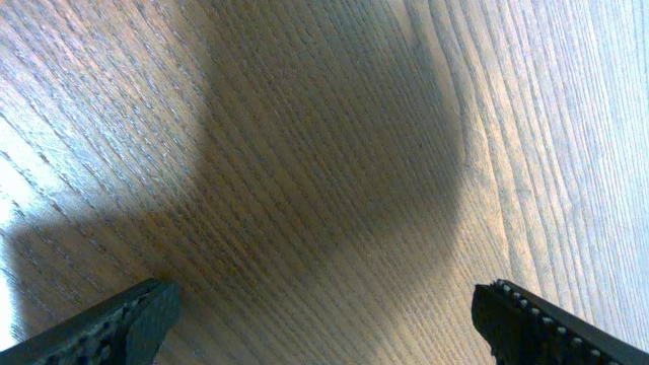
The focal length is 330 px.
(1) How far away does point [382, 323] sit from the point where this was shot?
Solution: 5.7 inches
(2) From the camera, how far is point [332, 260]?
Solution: 5.1 inches
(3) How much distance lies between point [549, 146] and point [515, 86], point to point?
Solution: 2.0 inches
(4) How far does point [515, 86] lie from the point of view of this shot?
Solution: 6.9 inches
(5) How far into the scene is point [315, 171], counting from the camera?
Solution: 4.8 inches
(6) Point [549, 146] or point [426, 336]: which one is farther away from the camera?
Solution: Point [549, 146]
